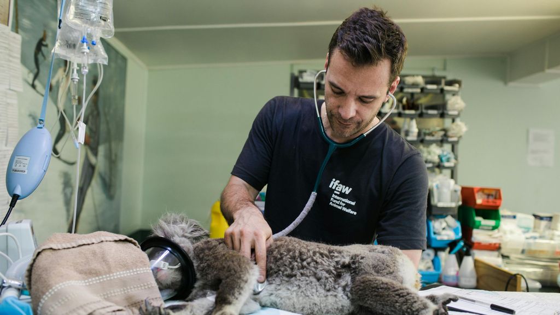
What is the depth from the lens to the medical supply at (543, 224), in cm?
370.1
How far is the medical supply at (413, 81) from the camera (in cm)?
384.8
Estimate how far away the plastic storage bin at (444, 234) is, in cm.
361.3
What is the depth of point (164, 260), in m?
0.869
